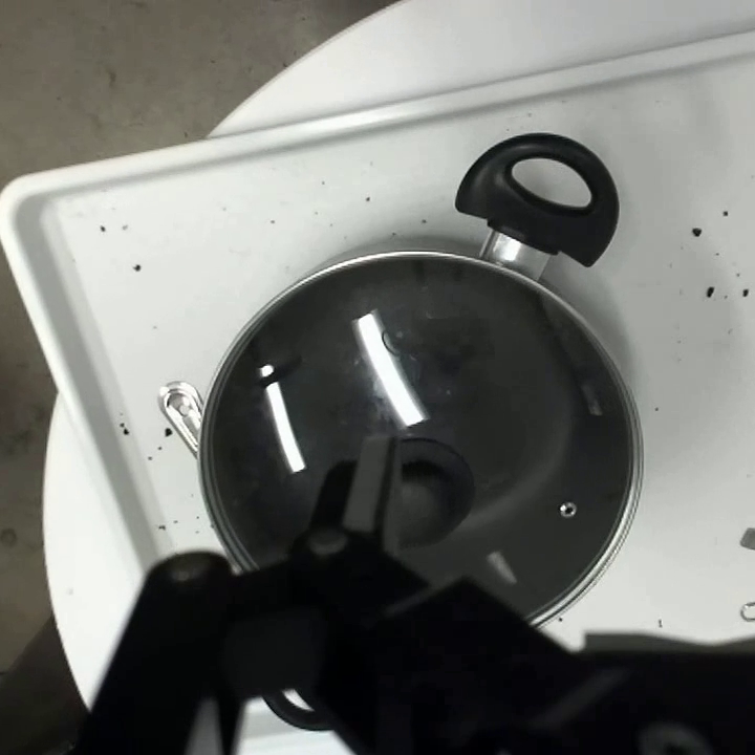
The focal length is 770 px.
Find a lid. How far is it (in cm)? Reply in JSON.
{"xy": [416, 347], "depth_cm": 51.3}
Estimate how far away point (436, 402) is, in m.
0.535
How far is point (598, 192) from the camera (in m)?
0.379
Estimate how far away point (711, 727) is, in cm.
8.0
